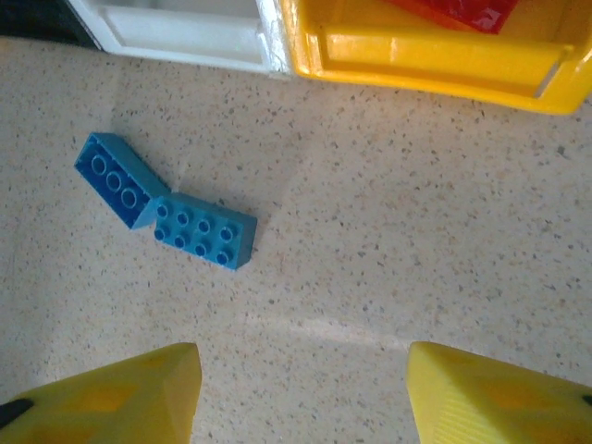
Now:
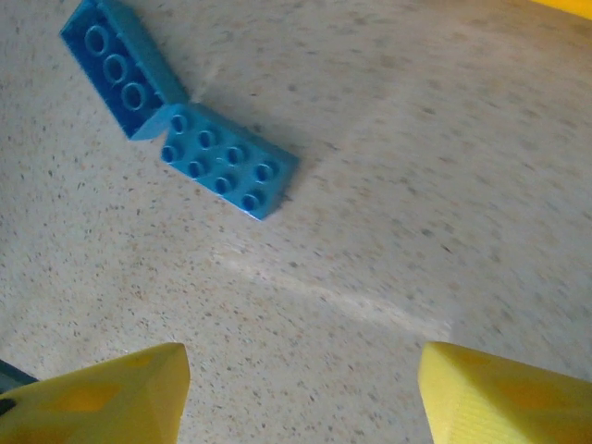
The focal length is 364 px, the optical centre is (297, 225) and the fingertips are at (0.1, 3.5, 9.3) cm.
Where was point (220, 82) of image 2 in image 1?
[190, 174]
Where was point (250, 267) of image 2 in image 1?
[239, 311]
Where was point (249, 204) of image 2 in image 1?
[223, 260]
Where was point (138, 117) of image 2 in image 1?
[135, 211]
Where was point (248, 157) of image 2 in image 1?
[214, 225]
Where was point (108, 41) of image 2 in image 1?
[107, 163]
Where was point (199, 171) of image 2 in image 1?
[183, 242]
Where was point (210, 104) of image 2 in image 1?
[186, 191]
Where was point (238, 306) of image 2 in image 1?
[237, 346]
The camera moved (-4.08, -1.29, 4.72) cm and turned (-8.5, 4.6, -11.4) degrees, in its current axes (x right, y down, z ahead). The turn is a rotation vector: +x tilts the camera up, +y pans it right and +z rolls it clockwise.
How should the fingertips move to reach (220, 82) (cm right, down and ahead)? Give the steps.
Match in image 1: (190, 174)
Lens distortion: small
With the camera's turn undone = (190, 174) rotated by (8.5, -4.6, 11.4) degrees = (172, 91)
Shift in x = 172 - 220 = -48 px
Pixels from centre = 172 - 297 = -125 px
Depth = (focal length * move right - pixels from centre * move ahead) / shift = (364 * (-4.08) - (-125) * 4.72) / (-48) = (-1485.12 - (-590)) / (-48) = -895.12 / (-48) = 18.6 cm
Right of the camera = (x - centre x) * depth / focal length = (220 - 297) * 18.6 / 364 = -3.9 cm
Down from the camera = (y - centre y) * depth / focal length = (82 - 225) * 18.6 / 364 = -7.3 cm
Offset = (right, down, depth) - fingertips = (-3.9, -7.3, 18.6) - (0.1, 3.5, 9.3) = (-4.0, -10.8, 9.3) cm
Between the fingers? no
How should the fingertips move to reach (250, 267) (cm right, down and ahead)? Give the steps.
Match in image 1: (239, 311)
Lens distortion: small
With the camera's turn undone = (239, 311) rotated by (8.5, -4.6, 11.4) degrees = (200, 241)
Shift in x = 200 - 250 = -50 px
Pixels from centre = 200 - 297 = -97 px
Depth = (focal length * move right - pixels from centre * move ahead) / shift = (364 * (-4.08) - (-97) * 4.72) / (-50) = (-1485.12 - (-457.84)) / (-50) = -1027.28 / (-50) = 20.5 cm
Right of the camera = (x - centre x) * depth / focal length = (250 - 297) * 20.5 / 364 = -2.6 cm
Down from the camera = (y - centre y) * depth / focal length = (267 - 225) * 20.5 / 364 = 2.4 cm
Offset = (right, down, depth) - fingertips = (-2.6, 2.4, 20.5) - (0.1, 3.5, 9.3) = (-2.7, -1.1, 11.2) cm
Between the fingers? no
